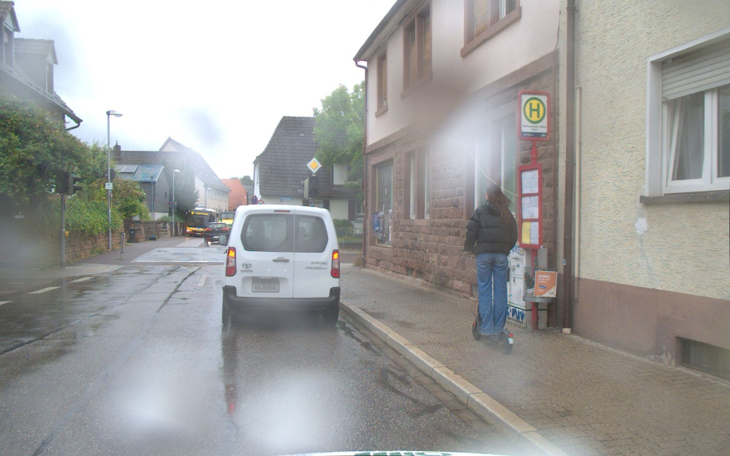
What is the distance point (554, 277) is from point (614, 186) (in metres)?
1.41

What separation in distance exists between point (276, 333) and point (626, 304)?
15.1 feet

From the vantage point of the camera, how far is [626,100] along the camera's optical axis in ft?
22.8

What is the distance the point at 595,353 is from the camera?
6.74 metres

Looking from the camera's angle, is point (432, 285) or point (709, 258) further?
point (432, 285)

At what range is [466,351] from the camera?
705cm

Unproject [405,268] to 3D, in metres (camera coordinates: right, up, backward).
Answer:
(0.88, -1.07, -15.57)

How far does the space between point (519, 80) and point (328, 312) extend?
445 cm

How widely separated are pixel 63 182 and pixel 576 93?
1755 cm

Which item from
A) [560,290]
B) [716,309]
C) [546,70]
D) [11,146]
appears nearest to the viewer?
[716,309]

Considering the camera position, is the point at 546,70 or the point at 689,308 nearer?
the point at 689,308

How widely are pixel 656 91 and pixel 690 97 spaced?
0.36 metres

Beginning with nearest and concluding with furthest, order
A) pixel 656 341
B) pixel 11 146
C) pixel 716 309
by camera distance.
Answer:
pixel 716 309
pixel 656 341
pixel 11 146

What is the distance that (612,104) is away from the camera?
7216 mm

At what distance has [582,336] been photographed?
7609 millimetres

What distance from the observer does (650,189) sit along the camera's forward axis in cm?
655

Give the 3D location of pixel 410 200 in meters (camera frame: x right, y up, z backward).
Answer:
(1.00, 0.57, -15.73)

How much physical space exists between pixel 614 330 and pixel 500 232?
1749 millimetres

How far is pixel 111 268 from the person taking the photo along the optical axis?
2126cm

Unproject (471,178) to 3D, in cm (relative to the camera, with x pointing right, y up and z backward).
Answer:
(191, 83, -1163)

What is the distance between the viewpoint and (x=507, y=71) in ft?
32.9

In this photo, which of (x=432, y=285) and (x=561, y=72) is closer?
(x=561, y=72)

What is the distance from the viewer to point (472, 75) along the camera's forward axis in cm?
1149
